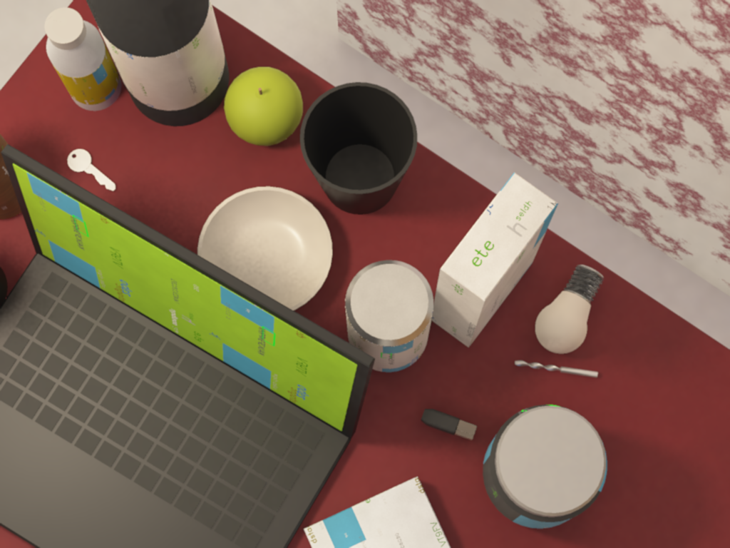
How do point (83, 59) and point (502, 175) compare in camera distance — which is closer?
point (83, 59)

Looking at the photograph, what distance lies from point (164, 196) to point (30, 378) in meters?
0.19

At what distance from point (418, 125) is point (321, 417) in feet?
3.39

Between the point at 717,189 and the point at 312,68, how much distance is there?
2.190 ft

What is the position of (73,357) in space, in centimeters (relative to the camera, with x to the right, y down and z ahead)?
(-23.9, 6.8, 117.3)

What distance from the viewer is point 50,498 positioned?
3.760 feet

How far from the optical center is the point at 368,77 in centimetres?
213.5

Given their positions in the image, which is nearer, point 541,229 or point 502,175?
point 541,229

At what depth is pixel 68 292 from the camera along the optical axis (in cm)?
118.5

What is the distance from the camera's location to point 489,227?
3.363ft

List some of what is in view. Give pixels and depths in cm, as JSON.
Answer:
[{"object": "jar", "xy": [545, 467], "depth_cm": 106.5}, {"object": "bulb", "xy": [569, 312], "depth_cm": 115.1}]

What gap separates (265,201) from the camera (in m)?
1.20

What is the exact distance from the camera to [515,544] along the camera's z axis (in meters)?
1.15

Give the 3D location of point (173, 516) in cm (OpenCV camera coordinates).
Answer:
(-15.2, 19.3, 114.2)

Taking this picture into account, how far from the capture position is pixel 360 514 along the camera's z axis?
1.13 m

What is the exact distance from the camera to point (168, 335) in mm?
1177

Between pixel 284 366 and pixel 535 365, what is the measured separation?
0.22 meters

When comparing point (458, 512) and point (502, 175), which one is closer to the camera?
point (458, 512)
